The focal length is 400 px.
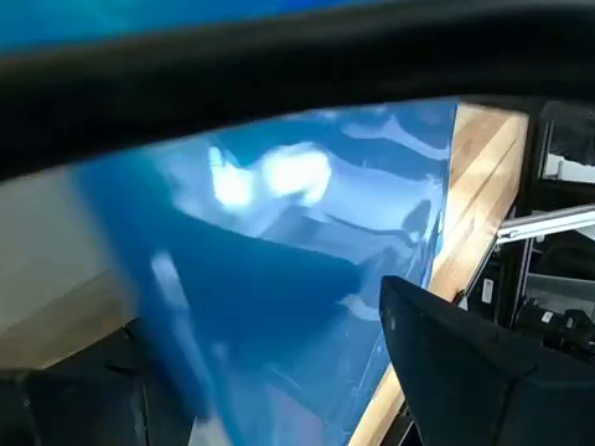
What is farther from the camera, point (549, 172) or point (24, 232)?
point (549, 172)

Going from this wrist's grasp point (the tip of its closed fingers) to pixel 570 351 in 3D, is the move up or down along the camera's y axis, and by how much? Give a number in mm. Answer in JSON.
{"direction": "down", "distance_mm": 182}

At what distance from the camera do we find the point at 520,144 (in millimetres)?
523

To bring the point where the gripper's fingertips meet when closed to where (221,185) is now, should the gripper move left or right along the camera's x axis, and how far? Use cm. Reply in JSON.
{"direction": "left", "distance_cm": 2.1}

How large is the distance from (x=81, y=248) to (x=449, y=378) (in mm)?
77

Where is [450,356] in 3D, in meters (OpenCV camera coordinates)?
(0.028, 0.024, 0.076)

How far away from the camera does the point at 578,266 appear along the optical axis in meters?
2.135

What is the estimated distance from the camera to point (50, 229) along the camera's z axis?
0.075 meters

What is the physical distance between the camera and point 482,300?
0.690 m

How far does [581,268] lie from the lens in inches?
83.74

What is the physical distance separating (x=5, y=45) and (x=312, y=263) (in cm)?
10.5

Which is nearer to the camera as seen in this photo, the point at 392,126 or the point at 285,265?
the point at 285,265

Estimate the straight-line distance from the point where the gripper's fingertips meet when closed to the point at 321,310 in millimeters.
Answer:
41

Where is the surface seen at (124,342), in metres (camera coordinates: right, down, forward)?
(-0.029, 0.020, 0.065)

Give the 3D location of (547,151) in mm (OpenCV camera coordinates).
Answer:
(338, -97, 571)

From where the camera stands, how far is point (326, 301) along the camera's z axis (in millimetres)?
151

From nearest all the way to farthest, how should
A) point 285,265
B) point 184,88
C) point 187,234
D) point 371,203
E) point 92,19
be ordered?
1. point 184,88
2. point 92,19
3. point 187,234
4. point 285,265
5. point 371,203

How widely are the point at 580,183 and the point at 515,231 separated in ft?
0.377

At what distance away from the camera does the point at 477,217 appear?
0.401 meters

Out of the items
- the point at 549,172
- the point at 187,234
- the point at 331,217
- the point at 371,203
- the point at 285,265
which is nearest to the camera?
the point at 187,234

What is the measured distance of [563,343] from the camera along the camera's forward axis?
669mm

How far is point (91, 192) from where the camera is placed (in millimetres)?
80

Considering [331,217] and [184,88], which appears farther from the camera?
[331,217]

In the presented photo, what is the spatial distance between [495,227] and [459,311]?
0.452 meters

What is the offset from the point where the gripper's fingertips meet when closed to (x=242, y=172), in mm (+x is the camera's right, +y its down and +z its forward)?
(-16, -34, 1)

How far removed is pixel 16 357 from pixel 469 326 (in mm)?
87
